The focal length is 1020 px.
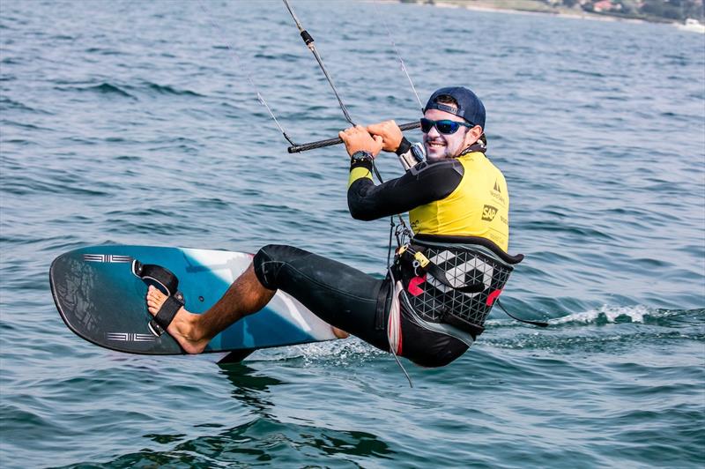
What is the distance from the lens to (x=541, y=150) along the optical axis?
820 inches

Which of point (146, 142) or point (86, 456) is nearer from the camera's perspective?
point (86, 456)

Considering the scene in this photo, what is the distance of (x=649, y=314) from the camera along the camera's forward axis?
34.5 ft

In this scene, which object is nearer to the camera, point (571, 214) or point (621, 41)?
point (571, 214)

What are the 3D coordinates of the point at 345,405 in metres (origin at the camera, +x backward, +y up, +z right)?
(-7.62, -1.28, -0.06)

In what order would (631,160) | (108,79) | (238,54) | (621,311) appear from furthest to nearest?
(238,54)
(108,79)
(631,160)
(621,311)

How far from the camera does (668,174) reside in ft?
63.8

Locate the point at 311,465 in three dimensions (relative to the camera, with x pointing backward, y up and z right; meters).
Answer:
(-6.50, -1.48, -0.26)

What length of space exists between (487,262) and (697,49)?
6669 cm

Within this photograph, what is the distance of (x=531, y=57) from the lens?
1807 inches

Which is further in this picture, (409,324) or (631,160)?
(631,160)

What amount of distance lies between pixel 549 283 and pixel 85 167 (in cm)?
750

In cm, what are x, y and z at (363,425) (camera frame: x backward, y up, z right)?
(-724, -136, 8)

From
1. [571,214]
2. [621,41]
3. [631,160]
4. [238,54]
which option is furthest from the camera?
[621,41]

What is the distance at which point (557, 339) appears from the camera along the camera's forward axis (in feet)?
31.4

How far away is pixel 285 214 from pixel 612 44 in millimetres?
56165

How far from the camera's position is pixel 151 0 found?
6775cm

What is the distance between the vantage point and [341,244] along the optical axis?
40.7 ft

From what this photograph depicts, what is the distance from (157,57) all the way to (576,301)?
22691mm

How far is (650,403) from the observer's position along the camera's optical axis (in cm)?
801

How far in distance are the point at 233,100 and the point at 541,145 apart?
728 centimetres

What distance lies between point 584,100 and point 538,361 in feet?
75.0

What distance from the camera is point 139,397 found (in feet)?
24.8
